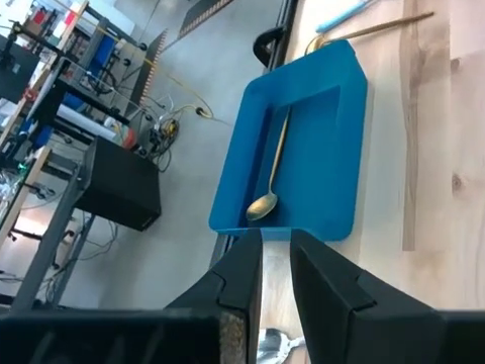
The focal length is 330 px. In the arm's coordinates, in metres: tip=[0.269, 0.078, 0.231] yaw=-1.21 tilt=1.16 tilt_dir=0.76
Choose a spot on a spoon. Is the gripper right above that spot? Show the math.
Spoon: at (265, 203)
Spot straight below the gripper: (470, 352)
Error right in the picture ≈ -0.173 m
Error up in the picture ≈ 0.204 m
Picture right, in the arm's axes = (cos(yaw), sin(yaw)) = (cos(-1.21), sin(-1.21)) = (0.353, -0.936)
Picture up, in the arm's axes = (-sin(yaw), cos(yaw)) = (0.936, 0.353)
Move = error right × picture right + error up × picture up = -0.173 × (0.353, -0.936) + 0.204 × (0.936, 0.353) = (0.130, 0.234) m
Target = tip + move = (0.269, 0.078) + (0.130, 0.234) = (0.399, 0.312) m
Length of the move = √(0.130² + 0.234²) = 0.268 m
Lined up (within 0.02 m)? 0.268 ≥ 0.02, so no
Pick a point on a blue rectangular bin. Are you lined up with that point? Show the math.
Blue rectangular bin: at (318, 85)
Spot straight below the gripper: (470, 352)
Error right in the picture ≈ -0.061 m
Error up in the picture ≈ 0.366 m
Picture right, in the arm's axes = (cos(yaw), sin(yaw)) = (cos(-1.21), sin(-1.21)) = (0.353, -0.936)
Picture up, in the arm's axes = (-sin(yaw), cos(yaw)) = (0.936, 0.353)
Move = error right × picture right + error up × picture up = -0.061 × (0.353, -0.936) + 0.366 × (0.936, 0.353) = (0.321, 0.186) m
Target = tip + move = (0.269, 0.078) + (0.321, 0.186) = (0.590, 0.264) m
Length of the move = √(0.321² + 0.186²) = 0.371 m
Lined up (within 0.02 m)? 0.371 ≥ 0.02, so no
